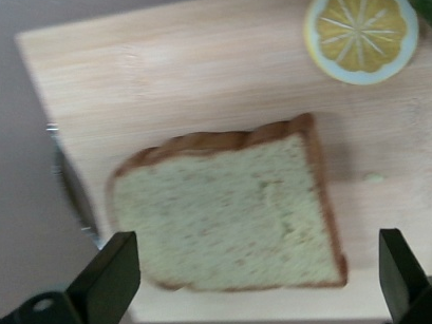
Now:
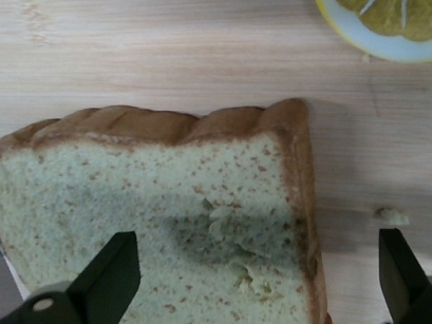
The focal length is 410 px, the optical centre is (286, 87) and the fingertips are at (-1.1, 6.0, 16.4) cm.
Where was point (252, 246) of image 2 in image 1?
[290, 207]
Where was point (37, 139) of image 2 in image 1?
[150, 159]
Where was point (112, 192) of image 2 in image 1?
[199, 186]
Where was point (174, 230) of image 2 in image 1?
[241, 205]
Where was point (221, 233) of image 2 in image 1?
[270, 202]
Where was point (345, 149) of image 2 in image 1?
[339, 139]
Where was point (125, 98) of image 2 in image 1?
[199, 127]
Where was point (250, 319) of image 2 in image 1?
[294, 259]
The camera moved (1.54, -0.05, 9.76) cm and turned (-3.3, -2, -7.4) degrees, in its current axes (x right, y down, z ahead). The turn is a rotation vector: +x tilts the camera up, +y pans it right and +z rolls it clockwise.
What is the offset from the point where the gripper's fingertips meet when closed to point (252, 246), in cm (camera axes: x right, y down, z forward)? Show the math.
Match in image 1: (290, 207)
Lens distortion: small
Without the rotation = (290, 207) rotated by (3.3, 2, 7.4) degrees = (290, 182)
Parallax in y = 182 - 246 = -64 px
Pixels from centre = 182 - 87 = 95 px
Depth = (focal length × move down - pixels from centre × move ahead) / parallax = (410 × (-0.05) - 95 × 9.76) / (-64) = (-20.5 - 927.2) / (-64) = -947.7 / (-64) = 14.8 cm
Right of the camera = (x - centre x) × depth / focal length = (252 - 286) × 14.8 / 410 = -1.2 cm
Down from the camera = (y - centre y) × depth / focal length = (246 - 87) × 14.8 / 410 = 5.7 cm
Offset = (right, down, depth) - fingertips = (-1.2, 5.7, 14.8) - (-1.1, 6.0, 16.4) = (-0.1, -0.3, -1.6) cm
Between the fingers? yes
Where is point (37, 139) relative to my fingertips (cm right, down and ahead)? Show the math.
Match in image 1: (150, 159)
Lens distortion: small
Without the rotation = (150, 159) rotated by (3.3, 2, 7.4) degrees = (160, 117)
Parallax in x = 160 - 37 = 123 px
Pixels from centre = 160 - 286 = -126 px
Depth = (focal length × move right - pixels from centre × move ahead) / parallax = (410 × 1.54 - (-126) × 9.76) / 123 = (631.4 - (-1229.76)) / 123 = 1861.16 / 123 = 15.1 cm
Right of the camera ≈ -9.3 cm
Down from the camera ≈ 2.0 cm
Offset = (right, down, depth) - fingertips = (-9.3, 2.0, 15.1) - (-1.1, 6.0, 16.4) = (-8.2, -4.0, -1.3) cm
Between the fingers? no
